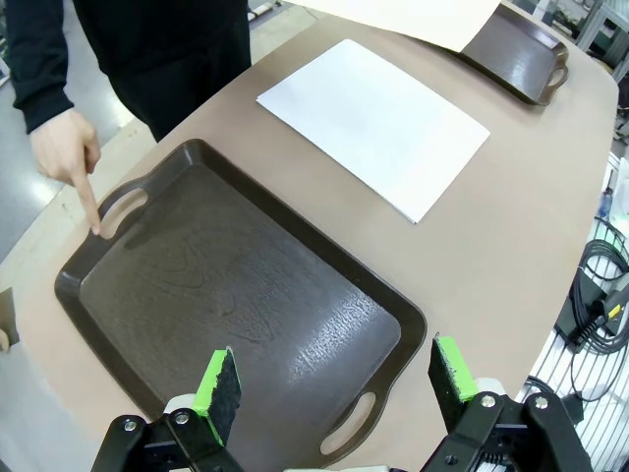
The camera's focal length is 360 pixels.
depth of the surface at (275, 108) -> 499 millimeters from the camera.
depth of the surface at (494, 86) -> 538 millimeters from the camera.
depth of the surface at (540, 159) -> 486 millimeters from the camera.
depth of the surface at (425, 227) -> 437 millimeters from the camera.
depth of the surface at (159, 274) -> 401 millimeters from the camera.
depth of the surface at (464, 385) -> 101 millimeters from the camera.
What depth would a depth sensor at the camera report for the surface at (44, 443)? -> Roughly 1012 millimeters from the viewpoint.
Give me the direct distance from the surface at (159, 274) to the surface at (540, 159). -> roughly 585 millimeters
